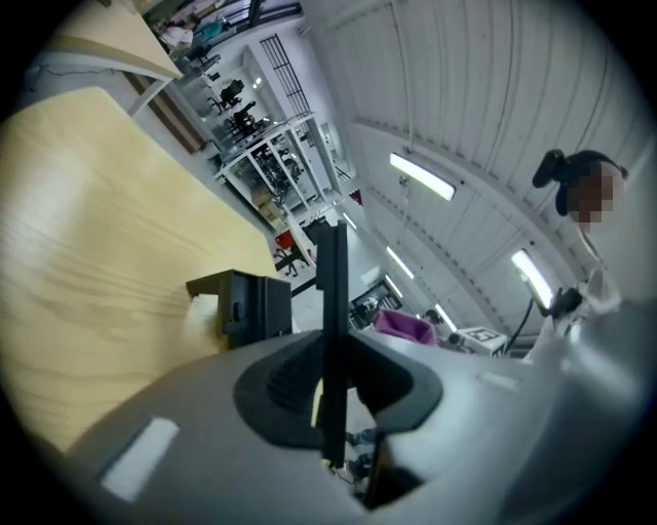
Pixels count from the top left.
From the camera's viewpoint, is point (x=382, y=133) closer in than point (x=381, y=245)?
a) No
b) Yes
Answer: b
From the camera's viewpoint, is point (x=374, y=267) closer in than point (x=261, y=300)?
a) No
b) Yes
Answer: a
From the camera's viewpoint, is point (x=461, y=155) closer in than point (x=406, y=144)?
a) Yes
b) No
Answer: a
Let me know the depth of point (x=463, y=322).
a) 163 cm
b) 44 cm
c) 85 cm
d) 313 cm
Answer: d
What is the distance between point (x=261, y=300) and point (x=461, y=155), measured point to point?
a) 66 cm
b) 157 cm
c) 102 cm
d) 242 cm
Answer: d
